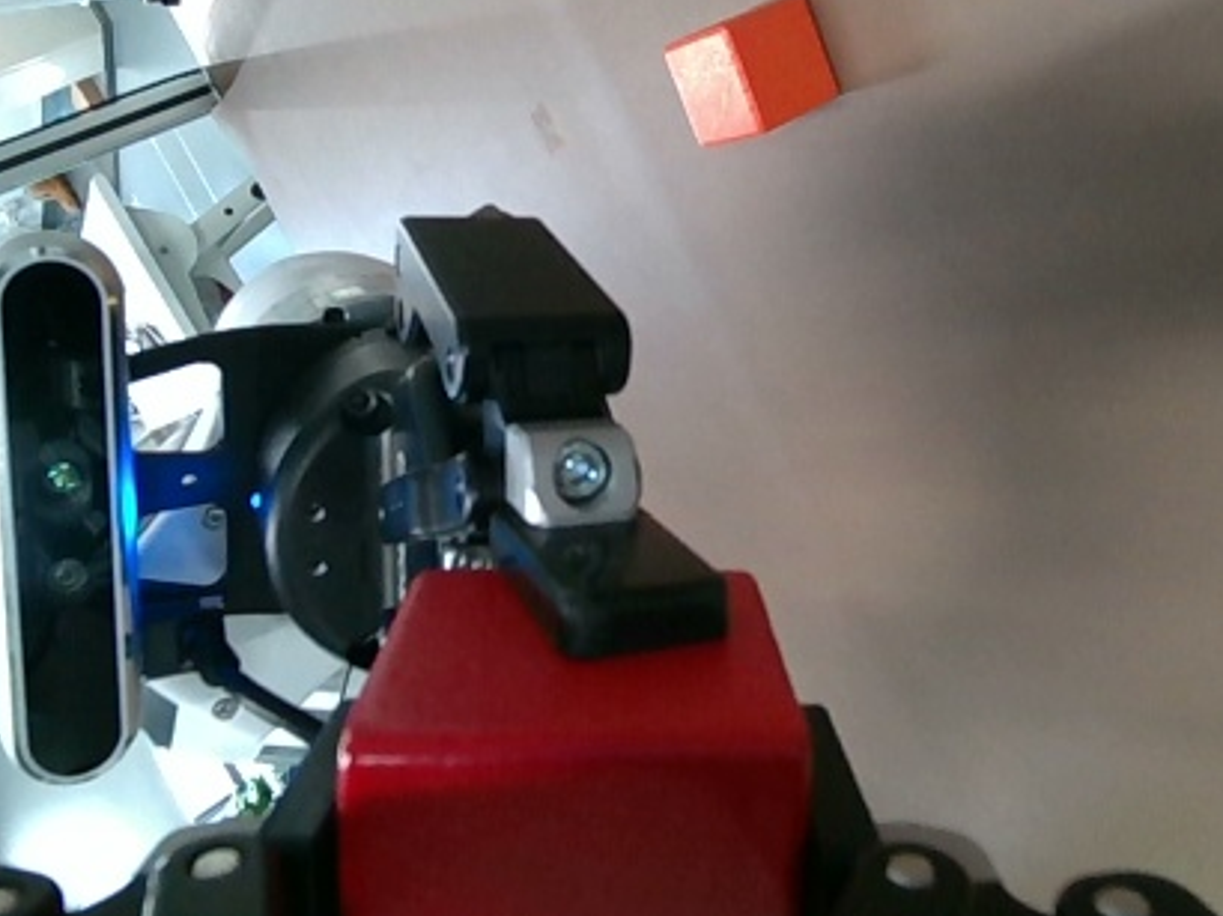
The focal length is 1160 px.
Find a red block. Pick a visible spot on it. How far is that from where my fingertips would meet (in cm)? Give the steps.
Where the fingertips would meet: pixel (593, 765), depth ≈ 16.4 cm
Red block: pixel (574, 833), depth ≈ 12.1 cm
Forward = object depth - fingertip depth = 12.1 - 16.4 = -4.3 cm
Right of the fingertips ≈ 0.1 cm
Down from the fingertips ≈ -0.8 cm
Straight-line distance = sqrt(forward^2 + right^2 + down^2) = sqrt((-4.3)^2 + 0.1^2 + (-0.8)^2) = 4.4 cm
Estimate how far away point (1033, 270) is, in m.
0.477
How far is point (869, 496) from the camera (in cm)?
64.7
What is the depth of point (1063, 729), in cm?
60.5
